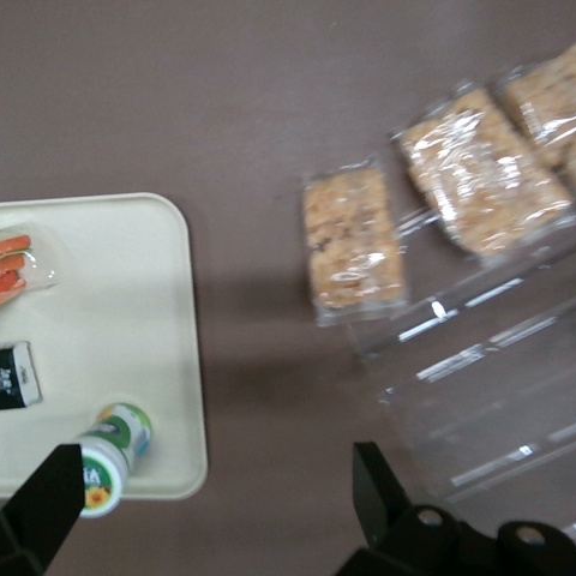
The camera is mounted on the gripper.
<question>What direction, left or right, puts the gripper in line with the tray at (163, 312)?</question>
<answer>left</answer>
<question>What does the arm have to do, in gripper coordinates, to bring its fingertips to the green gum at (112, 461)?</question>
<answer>left by 9.0 centimetres, down by 9.1 centimetres and forward by 16.2 centimetres</answer>
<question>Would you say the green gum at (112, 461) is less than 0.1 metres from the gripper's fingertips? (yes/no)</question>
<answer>no</answer>
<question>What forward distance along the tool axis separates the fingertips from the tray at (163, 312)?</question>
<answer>23.6 centimetres</answer>
